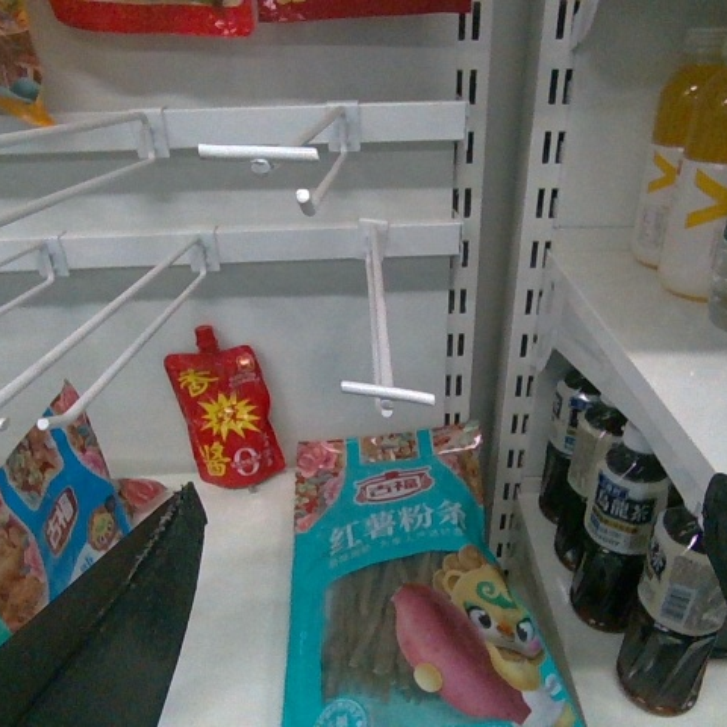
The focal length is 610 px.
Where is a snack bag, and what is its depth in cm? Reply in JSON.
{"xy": [414, 632], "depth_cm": 43.1}
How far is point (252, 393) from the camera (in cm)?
61.5
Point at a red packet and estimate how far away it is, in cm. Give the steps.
Pixel: (218, 385)
Endpoints: (184, 418), (267, 392)
Size in the image = √((267 - 184)² + (418 - 392)²) = 87 px
Real size ≈ 8.9 cm
Depth = focal length · real size / size in the image = 610 · 8.9 / 87 = 62.4 cm
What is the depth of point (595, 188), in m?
0.545
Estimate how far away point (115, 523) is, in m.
0.431
